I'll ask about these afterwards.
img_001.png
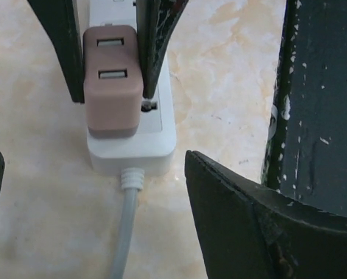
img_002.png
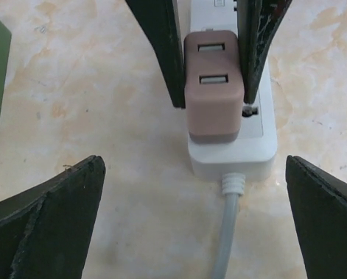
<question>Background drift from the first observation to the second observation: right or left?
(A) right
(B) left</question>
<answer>(A) right</answer>
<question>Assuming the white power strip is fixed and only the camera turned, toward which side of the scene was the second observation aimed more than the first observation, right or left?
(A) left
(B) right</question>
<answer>(A) left</answer>
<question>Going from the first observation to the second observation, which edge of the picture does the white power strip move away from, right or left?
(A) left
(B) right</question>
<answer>(A) left</answer>
